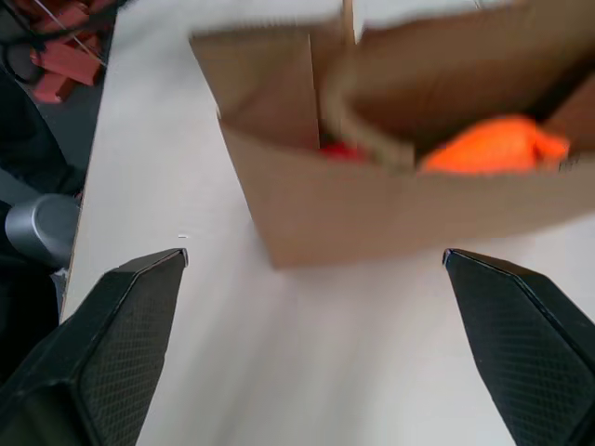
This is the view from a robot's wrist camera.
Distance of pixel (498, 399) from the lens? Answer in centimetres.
approximately 7.7 centimetres
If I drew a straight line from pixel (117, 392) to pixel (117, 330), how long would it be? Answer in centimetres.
approximately 1.1 centimetres
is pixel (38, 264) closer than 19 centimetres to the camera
no
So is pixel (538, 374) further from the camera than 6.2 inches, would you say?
no
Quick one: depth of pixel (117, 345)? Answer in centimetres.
approximately 6.2 centimetres
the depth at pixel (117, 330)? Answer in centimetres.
approximately 6.2 centimetres
